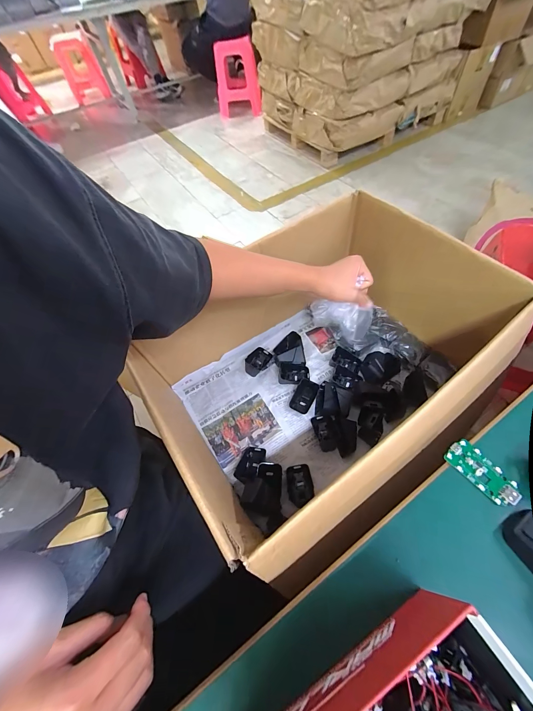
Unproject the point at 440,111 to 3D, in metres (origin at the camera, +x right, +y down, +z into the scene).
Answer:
(1.131, -1.554, 1.762)

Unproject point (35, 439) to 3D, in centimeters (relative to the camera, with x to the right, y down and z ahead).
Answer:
(-17.0, 6.4, 21.8)

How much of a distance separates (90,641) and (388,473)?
315mm

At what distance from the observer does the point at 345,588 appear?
0.230 m

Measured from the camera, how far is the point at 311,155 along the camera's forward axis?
6.165ft

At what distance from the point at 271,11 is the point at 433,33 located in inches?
33.22

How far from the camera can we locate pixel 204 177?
6.413ft

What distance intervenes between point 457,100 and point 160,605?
8.890 feet

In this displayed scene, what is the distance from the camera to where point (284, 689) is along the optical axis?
0.646 ft

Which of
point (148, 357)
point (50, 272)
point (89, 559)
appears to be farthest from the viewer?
point (148, 357)

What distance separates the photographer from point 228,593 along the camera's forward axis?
1.037 feet

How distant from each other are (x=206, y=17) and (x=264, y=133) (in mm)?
688

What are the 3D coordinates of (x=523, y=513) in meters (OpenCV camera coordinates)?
(0.228, 0.140, 0.222)

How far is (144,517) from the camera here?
0.365 m

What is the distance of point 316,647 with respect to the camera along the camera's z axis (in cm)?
20.8

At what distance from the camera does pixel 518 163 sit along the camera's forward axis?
147.6cm

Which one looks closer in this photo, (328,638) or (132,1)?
(328,638)

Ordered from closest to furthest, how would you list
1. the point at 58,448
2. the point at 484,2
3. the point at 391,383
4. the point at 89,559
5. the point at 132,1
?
the point at 58,448 → the point at 89,559 → the point at 391,383 → the point at 484,2 → the point at 132,1

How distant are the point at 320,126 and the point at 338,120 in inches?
6.19

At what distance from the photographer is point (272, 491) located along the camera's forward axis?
0.475 meters

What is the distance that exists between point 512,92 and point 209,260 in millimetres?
2620

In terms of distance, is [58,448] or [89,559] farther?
[89,559]

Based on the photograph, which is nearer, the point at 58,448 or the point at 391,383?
the point at 58,448
